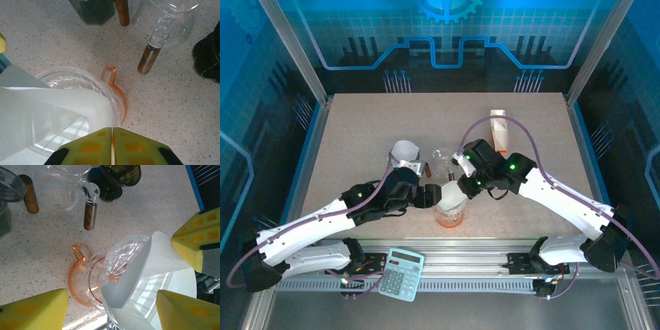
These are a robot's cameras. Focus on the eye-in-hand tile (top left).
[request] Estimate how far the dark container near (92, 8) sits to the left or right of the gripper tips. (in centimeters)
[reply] 3.4 centimeters to the left.
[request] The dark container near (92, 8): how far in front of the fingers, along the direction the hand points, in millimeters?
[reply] 207 millimeters.
